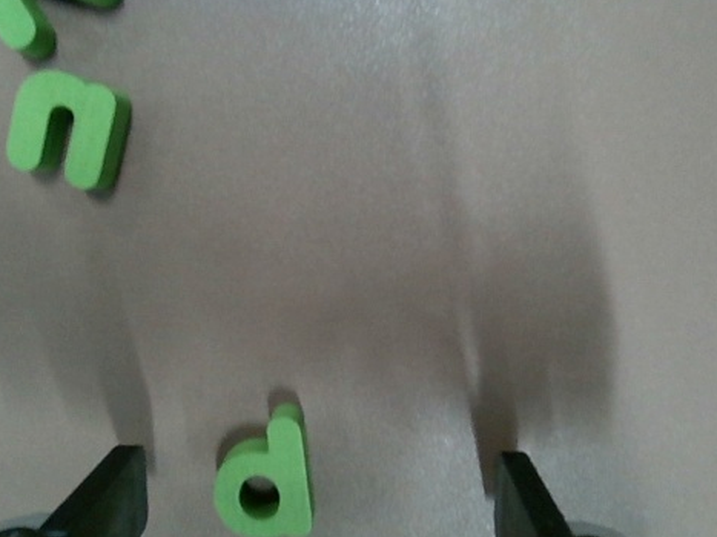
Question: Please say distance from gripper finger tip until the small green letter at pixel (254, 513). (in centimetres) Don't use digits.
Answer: two centimetres

